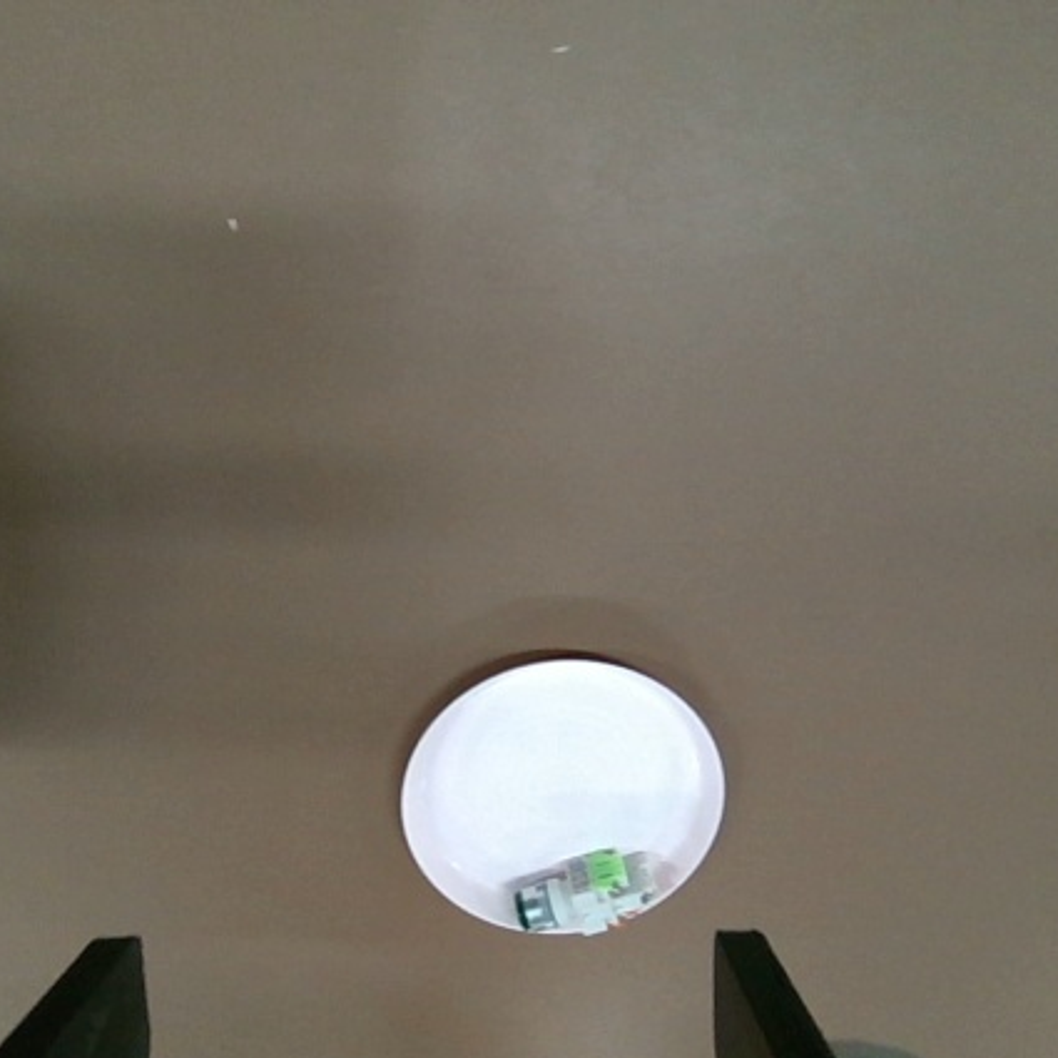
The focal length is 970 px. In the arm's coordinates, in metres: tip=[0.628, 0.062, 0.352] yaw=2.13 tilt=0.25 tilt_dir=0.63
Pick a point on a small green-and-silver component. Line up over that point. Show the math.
Small green-and-silver component: at (588, 887)
Where the gripper would land: (451, 470)
Offset right in the image ~ 0.074 m
Offset up in the image ~ -0.242 m
Image right, in the arm's axes = (cos(yaw), sin(yaw)) = (cos(2.13), sin(2.13)) = (-0.531, 0.848)
Image up, in the arm's axes = (-sin(yaw), cos(yaw)) = (-0.848, -0.531)
Move = offset right * image right + offset up * image up = 0.074 * (-0.531, 0.848) + (-0.242) * (-0.848, -0.531) = (0.166, 0.191) m
Goal = tip + move = (0.628, 0.062) + (0.166, 0.191) = (0.794, 0.253) m
Distance to move = sqrt(0.166**2 + 0.191**2) = 0.253 m
Lined up already (within 0.02 m)? 0.253 >= 0.02, so no
